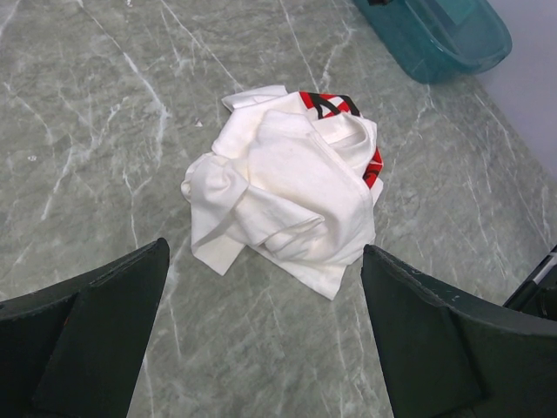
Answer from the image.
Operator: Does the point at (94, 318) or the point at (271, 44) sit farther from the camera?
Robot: the point at (271, 44)
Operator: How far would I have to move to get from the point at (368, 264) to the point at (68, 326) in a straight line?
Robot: approx. 10.6 centimetres
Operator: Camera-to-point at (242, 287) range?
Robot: approx. 36.4 centimetres
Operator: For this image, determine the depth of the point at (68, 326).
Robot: approx. 8.0 centimetres
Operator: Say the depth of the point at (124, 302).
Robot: approx. 10.9 centimetres
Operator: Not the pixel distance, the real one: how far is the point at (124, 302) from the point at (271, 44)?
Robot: approx. 49.6 centimetres
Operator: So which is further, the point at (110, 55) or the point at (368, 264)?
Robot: the point at (110, 55)
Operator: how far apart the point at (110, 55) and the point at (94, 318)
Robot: approx. 41.5 centimetres
